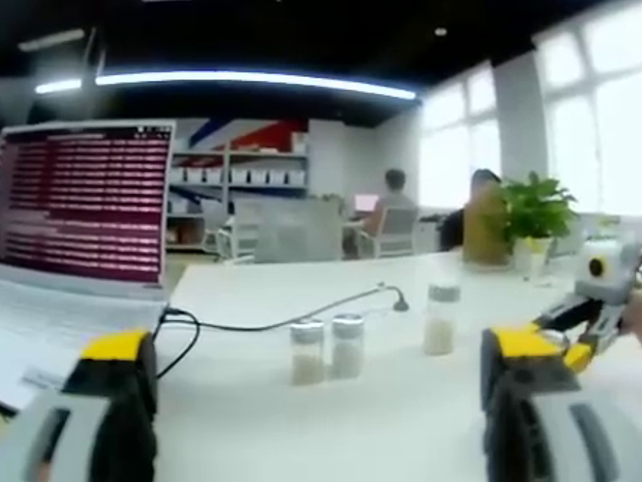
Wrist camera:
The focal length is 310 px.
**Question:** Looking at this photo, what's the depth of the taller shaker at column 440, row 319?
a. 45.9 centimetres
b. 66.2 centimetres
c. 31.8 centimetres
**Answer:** a

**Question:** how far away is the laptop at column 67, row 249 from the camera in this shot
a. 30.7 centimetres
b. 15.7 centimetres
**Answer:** a

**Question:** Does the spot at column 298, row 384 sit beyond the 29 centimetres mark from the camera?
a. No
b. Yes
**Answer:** b

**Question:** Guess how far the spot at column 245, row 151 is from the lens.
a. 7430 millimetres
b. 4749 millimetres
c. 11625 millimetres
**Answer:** b

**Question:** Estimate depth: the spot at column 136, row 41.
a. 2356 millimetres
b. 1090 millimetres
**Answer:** a

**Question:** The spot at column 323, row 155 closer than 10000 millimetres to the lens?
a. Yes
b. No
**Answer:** a

